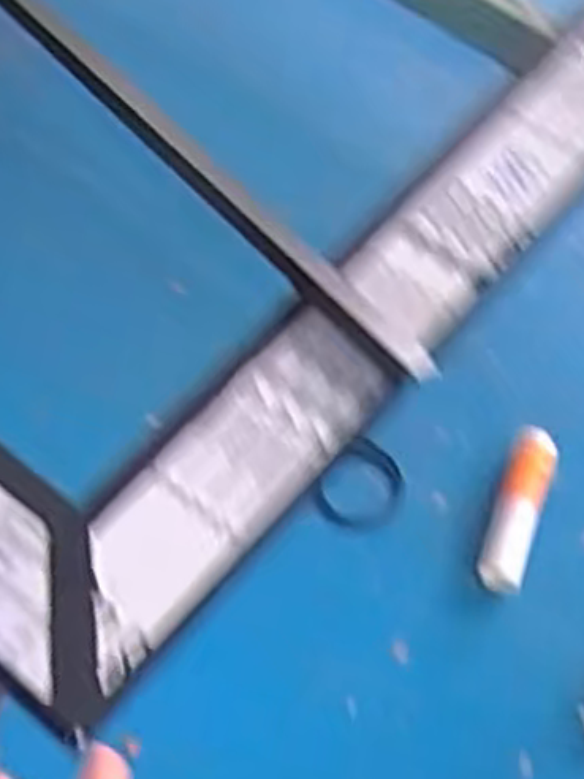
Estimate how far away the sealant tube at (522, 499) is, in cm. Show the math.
Edge pixels: (541, 428), (492, 592)
Real span: about 23.1 cm
Span in the image = sqrt((541 - 492)^2 + (592 - 428)^2) = 171 px
Focal length: about 1150 px
Distance from the camera = focal length * real span / span in the image = 1150 * 23.1 / 171 = 155.4 cm
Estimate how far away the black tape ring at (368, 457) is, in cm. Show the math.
Edge pixels: (388, 452), (332, 523)
Real span: about 12.3 cm
Span in the image = sqrt((388 - 332)^2 + (523 - 452)^2) = 90 px
Distance from the camera = focal length * real span / span in the image = 1150 * 12.3 / 90 = 157.2 cm
